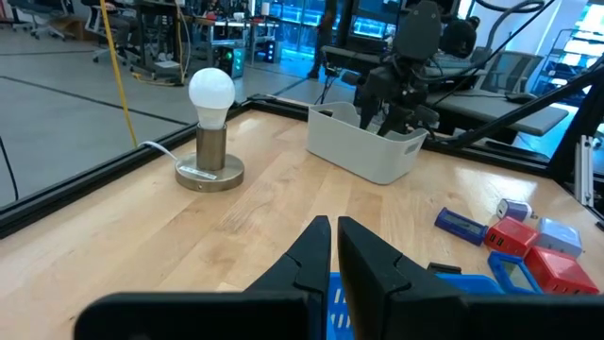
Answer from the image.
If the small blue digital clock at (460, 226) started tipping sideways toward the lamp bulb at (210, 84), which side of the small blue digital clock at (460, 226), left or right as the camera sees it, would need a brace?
left
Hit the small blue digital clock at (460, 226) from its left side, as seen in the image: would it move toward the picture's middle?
no
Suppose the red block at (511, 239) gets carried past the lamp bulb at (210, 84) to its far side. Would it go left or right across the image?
left
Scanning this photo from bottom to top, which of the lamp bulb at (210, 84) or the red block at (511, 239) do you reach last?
the lamp bulb
